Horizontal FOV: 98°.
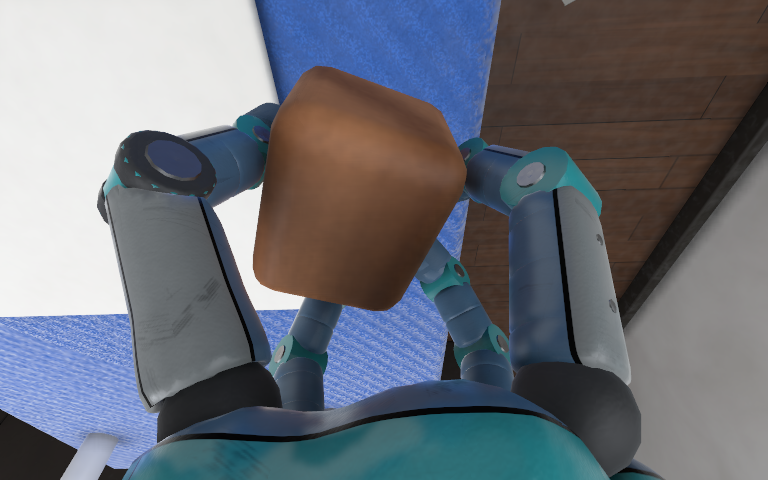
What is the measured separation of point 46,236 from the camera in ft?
1.258

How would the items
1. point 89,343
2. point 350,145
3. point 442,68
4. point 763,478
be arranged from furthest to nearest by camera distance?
point 763,478 > point 89,343 > point 442,68 > point 350,145

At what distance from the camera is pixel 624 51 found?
939mm

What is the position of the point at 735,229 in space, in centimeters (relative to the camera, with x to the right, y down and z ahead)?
(122.8, -3.7, 116.1)

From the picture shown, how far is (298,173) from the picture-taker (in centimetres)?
6.8

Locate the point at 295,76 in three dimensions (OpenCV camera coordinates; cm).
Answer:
(-7.6, -14.1, 28.6)

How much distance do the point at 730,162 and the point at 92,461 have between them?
79.60 inches

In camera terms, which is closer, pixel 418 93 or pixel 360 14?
pixel 360 14

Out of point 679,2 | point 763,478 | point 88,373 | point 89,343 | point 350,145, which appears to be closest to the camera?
point 350,145

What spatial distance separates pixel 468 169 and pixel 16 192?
478 millimetres

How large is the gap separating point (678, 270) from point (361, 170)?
1.825 m

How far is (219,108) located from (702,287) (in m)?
1.732

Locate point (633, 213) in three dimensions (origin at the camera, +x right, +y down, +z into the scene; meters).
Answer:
(0.987, -0.105, 1.315)

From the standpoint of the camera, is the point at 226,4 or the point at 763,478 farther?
the point at 763,478

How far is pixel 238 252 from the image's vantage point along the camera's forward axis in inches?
15.81

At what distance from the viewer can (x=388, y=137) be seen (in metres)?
0.068

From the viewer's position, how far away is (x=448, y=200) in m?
0.074

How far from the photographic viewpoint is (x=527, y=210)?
6.3 cm

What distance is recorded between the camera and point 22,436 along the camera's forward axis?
62.48 inches

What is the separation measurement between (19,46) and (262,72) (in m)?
0.184

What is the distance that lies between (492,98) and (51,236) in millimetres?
1052

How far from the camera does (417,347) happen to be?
57.2 cm
